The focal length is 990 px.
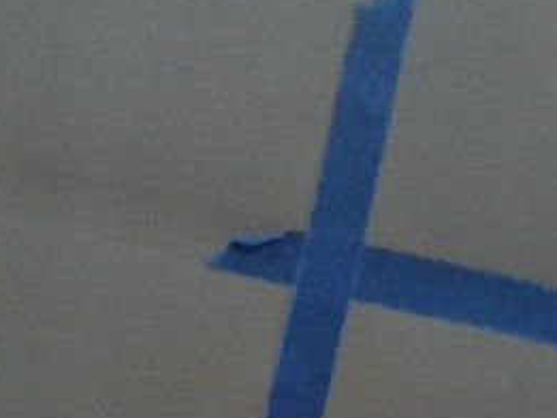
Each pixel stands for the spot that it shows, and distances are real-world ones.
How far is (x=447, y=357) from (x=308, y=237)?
0.030 m

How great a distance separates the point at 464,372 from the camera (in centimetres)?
17.1

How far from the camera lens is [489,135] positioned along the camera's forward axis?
170mm

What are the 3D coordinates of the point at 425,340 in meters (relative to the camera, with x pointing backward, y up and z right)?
(-0.170, -0.022, 0.024)

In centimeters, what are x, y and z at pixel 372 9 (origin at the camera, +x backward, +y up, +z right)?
(-16.8, 3.4, 1.6)

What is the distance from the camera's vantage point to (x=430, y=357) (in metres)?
0.170

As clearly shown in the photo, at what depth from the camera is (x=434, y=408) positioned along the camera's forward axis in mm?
171

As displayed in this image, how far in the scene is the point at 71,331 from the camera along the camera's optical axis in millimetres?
165

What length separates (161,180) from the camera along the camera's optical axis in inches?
6.52

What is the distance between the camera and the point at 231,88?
0.166 metres

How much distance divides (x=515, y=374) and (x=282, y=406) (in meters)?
0.039

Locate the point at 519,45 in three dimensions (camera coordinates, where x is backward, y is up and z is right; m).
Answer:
(-0.170, 0.028, 0.041)

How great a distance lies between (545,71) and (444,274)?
0.126ft

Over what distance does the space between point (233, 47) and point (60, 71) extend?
0.030 meters

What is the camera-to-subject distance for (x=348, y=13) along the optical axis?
168 millimetres

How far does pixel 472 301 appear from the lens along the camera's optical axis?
6.73 inches

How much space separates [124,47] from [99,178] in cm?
2.2
